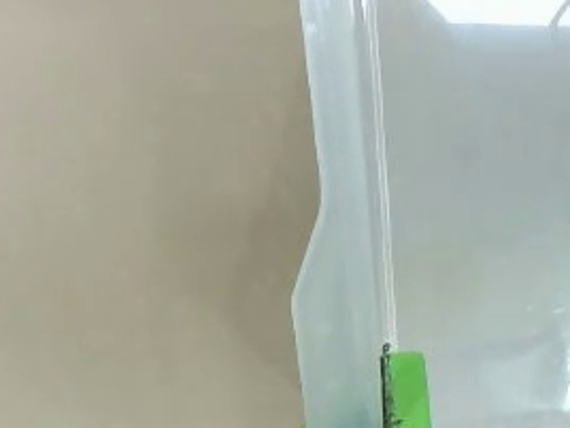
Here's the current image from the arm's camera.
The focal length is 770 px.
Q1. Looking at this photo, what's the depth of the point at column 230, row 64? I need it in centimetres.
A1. 20.7 centimetres

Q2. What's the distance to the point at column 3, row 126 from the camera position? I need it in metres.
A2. 0.222 metres

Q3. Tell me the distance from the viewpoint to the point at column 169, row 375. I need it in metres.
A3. 0.250 metres

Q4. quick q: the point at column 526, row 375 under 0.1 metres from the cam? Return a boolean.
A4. False

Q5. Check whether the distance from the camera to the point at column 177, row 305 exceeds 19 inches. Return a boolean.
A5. False

